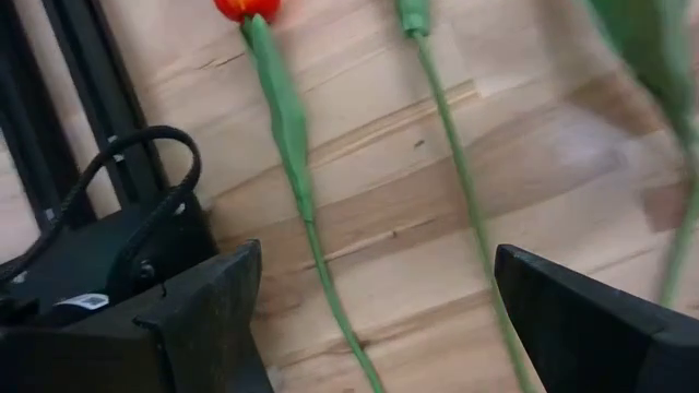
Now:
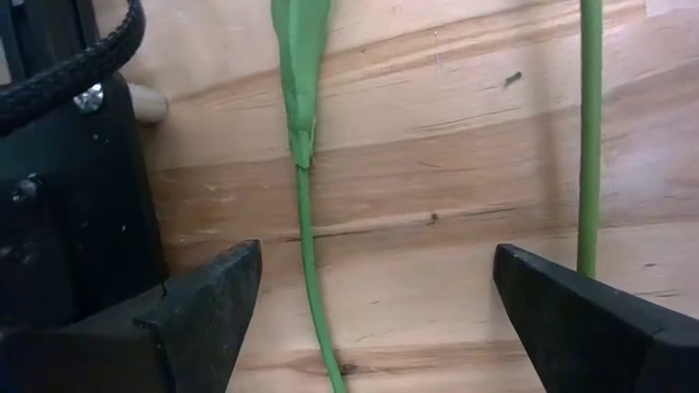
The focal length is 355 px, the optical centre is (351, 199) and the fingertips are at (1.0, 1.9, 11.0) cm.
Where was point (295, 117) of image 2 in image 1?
[298, 190]
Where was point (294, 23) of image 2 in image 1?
[287, 134]
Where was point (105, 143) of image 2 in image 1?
[188, 231]
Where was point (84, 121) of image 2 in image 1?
[175, 220]
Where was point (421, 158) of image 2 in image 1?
[378, 200]
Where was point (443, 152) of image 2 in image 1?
[390, 193]
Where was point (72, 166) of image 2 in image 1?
[170, 249]
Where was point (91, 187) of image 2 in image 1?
[183, 259]
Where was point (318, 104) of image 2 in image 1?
[311, 179]
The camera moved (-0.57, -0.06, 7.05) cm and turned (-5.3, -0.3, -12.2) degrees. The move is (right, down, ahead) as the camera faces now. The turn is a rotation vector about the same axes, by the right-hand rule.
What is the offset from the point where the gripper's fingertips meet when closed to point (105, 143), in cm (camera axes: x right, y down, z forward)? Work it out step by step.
Same point in image 1: (188, 231)
Lens distortion: small
Without the rotation = (188, 231) rotated by (5.3, 0.3, 12.2) degrees = (191, 163)
Disparity in x = 191 − 105 = 86 px
Pixels from centre = 191 − 351 = -160 px
Depth = (focal length × move right − pixels from centre × move ahead) ÷ disparity = (355 × (-0.57) − (-160) × 7.05) ÷ 86 = (-202.35 − (-1128)) ÷ 86 = 925.65 ÷ 86 = 10.8 cm
Right of the camera = (x − centre x) × depth ÷ focal length = (105 − 351) × 10.8 ÷ 355 = -7.5 cm
Down from the camera = (y − centre y) × depth ÷ focal length = (143 − 199) × 10.8 ÷ 355 = -1.7 cm
From the fingertips = (right, down, depth) − fingertips = (-7.5, -1.7, 10.8) − (1.0, 1.9, 11.0) = (-8.5, -3.6, -0.2) cm
Between the fingers? no
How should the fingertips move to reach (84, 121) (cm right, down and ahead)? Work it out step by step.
Same point in image 1: (175, 220)
Lens distortion: small
Without the rotation = (175, 220) rotated by (5.3, 0.3, 12.2) degrees = (180, 150)
Disparity in x = 180 − 84 = 96 px
Pixels from centre = 180 − 351 = -171 px
Depth = (focal length × move right − pixels from centre × move ahead) ÷ disparity = (355 × (-0.57) − (-171) × 7.05) ÷ 96 = (-202.35 − (-1205.55)) ÷ 96 = 1003.2 ÷ 96 = 10.5 cm
Right of the camera = (x − centre x) × depth ÷ focal length = (84 − 351) × 10.5 ÷ 355 = -7.9 cm
Down from the camera = (y − centre y) × depth ÷ focal length = (121 − 199) × 10.5 ÷ 355 = -2.3 cm
From the fingertips = (right, down, depth) − fingertips = (-7.9, -2.3, 10.5) − (1.0, 1.9, 11.0) = (-8.9, -4.2, -0.5) cm
Between the fingers? no
